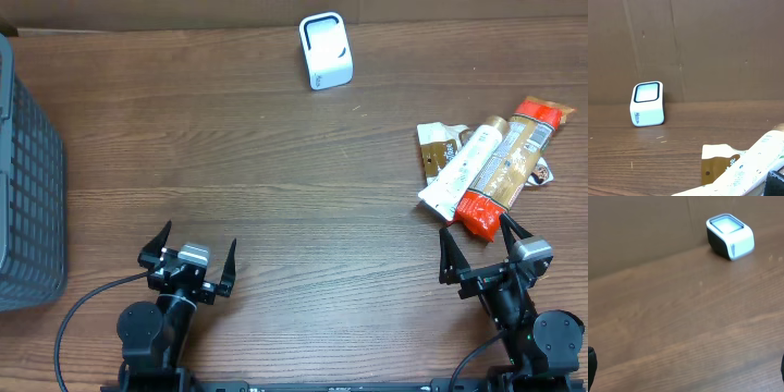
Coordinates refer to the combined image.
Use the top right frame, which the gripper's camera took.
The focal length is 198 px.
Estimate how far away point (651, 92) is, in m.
0.57
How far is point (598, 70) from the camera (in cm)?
72.2
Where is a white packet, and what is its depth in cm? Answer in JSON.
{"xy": [742, 176], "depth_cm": 24.0}
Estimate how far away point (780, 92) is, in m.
0.56
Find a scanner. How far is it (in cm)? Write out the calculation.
Pixel: (646, 104)
Edge pixels: (630, 104), (663, 103)
Size in pixels = √((663 - 630)² + (104 - 103)²) = 33 px
Physical size ≈ 9.3 cm
Distance = focal length × physical size / size in pixels = 198 × 9.3 / 33 = 55.8 cm
